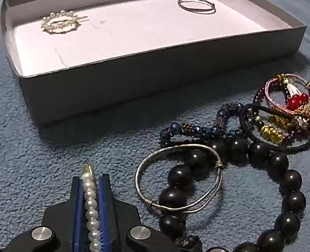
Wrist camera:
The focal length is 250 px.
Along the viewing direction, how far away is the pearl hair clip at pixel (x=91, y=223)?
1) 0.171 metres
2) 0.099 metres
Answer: 2
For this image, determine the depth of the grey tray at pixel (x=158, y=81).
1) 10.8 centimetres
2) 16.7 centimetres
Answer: 2
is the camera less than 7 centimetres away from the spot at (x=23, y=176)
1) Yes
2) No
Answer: 2
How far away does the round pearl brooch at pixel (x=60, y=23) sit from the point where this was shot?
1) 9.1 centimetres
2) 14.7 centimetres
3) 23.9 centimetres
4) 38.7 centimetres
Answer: 3
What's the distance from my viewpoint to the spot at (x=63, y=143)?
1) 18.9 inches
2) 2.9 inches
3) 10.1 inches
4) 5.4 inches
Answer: 4
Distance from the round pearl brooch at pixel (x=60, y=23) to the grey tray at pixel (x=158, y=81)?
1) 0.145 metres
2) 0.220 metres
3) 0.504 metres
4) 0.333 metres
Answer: 1
